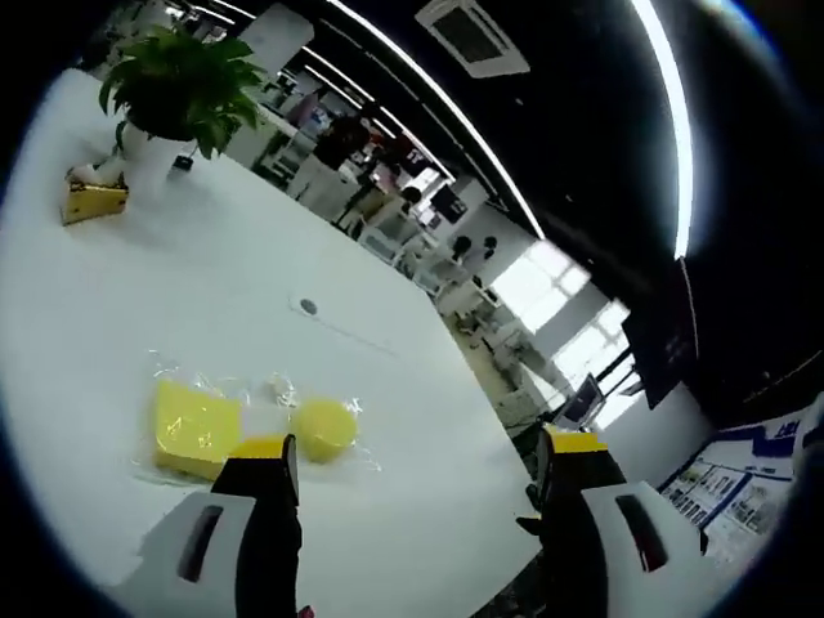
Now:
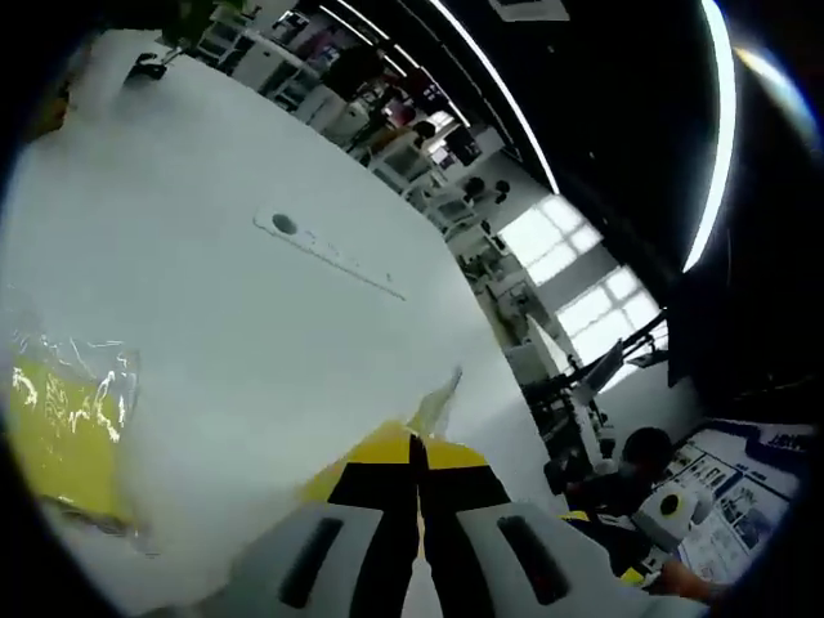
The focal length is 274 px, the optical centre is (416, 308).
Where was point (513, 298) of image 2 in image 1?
[508, 348]
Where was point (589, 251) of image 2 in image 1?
[579, 292]
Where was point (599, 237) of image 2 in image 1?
[587, 276]
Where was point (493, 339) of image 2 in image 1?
[479, 385]
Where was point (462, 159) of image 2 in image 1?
[449, 217]
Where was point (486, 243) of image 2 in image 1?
[478, 298]
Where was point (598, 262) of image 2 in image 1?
[588, 301]
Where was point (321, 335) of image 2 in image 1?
[344, 384]
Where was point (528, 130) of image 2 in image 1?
[509, 180]
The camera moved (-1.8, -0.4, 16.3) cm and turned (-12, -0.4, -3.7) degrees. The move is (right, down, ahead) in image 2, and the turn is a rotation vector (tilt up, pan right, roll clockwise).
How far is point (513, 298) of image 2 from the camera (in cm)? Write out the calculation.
Same point in image 1: (508, 348)
Lens distortion: small
Corrected for the turn = (508, 348) rotated by (12, 0.4, 3.7) degrees = (508, 296)
Parallax in x = 508 - 513 = -5 px, too small to triangulate
Depth ≈ 492.4 cm
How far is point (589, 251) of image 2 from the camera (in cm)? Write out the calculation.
Same point in image 1: (579, 292)
Lens distortion: too large to triangulate
Depth ≈ 446.2 cm
